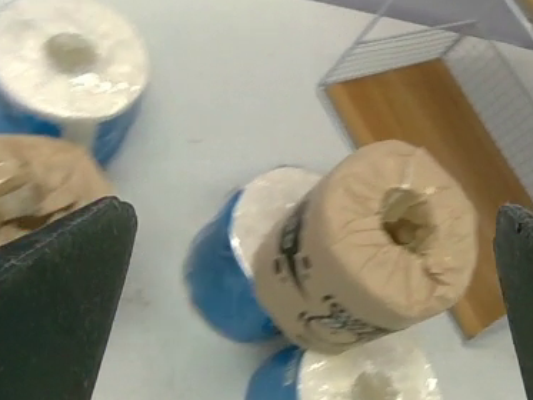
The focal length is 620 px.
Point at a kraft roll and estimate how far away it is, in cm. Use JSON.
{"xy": [13, 180], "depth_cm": 35.8}
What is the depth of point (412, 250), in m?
0.352
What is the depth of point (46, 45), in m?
0.423
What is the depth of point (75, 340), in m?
0.117
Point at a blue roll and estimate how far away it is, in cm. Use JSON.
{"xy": [232, 236], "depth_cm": 41.8}
